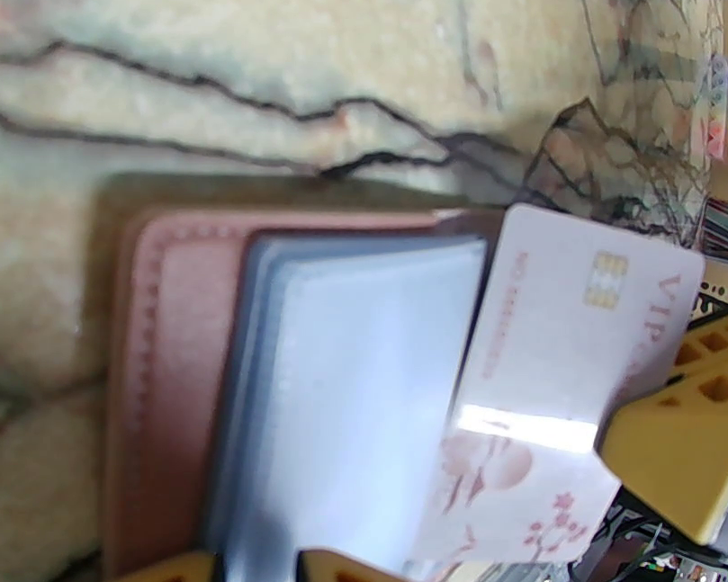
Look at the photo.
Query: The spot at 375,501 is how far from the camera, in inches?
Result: ~4.4 inches
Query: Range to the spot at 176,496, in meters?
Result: ~0.078 meters
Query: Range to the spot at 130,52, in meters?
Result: ~0.062 meters
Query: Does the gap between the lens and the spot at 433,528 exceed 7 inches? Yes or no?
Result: No
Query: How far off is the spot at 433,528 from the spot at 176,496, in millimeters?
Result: ~78 millimeters
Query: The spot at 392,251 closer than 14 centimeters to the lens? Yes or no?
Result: Yes
